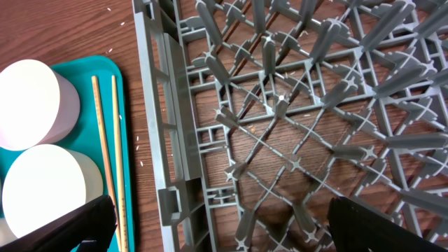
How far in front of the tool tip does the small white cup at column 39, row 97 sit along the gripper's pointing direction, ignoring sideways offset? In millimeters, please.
203 millimeters
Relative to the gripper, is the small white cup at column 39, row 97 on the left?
yes
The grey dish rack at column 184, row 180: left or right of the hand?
left
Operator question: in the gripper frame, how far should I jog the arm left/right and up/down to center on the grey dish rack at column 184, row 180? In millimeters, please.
36 millimeters to the left and 67 millimeters down
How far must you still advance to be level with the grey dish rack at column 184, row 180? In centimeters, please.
10.2 centimeters
